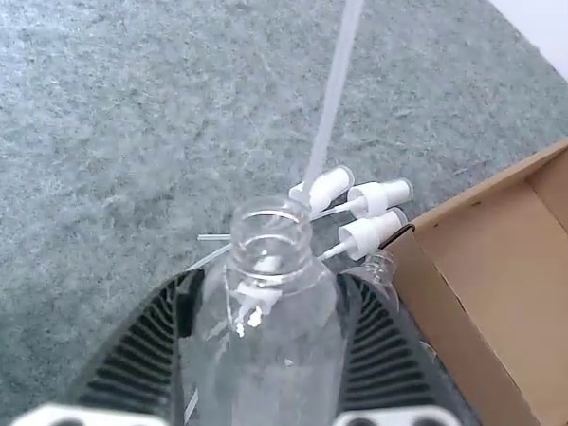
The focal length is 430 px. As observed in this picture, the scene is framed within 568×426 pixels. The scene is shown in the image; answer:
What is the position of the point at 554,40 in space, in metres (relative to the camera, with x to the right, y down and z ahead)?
(0.244, -0.156, 0.384)

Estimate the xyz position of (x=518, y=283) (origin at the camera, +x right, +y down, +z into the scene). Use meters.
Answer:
(0.163, 0.049, 0.298)

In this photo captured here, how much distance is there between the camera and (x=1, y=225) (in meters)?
0.238

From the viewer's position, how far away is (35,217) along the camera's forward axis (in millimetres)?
244

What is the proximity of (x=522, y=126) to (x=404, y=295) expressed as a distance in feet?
0.624

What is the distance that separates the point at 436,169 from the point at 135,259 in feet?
0.706

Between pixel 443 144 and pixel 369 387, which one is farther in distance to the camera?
pixel 443 144

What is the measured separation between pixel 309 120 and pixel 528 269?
7.42 inches

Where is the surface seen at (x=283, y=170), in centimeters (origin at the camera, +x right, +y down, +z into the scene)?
(-0.1, -2.9, 28.6)

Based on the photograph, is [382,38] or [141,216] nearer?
[141,216]

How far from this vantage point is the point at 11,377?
0.211 meters

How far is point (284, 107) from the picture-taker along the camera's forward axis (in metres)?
0.306

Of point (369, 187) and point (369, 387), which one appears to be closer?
point (369, 387)

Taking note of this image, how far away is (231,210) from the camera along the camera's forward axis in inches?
10.55

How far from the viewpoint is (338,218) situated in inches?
11.06

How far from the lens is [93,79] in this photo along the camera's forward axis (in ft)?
0.935

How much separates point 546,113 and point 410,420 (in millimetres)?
368

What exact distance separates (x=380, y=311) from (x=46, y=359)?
18.7 centimetres

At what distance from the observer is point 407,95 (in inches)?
13.17

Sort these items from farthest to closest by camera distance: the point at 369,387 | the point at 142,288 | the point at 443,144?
the point at 443,144 → the point at 142,288 → the point at 369,387

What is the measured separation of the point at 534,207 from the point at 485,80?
115 millimetres

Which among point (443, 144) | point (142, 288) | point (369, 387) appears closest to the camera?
point (369, 387)

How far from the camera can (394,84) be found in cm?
33.6
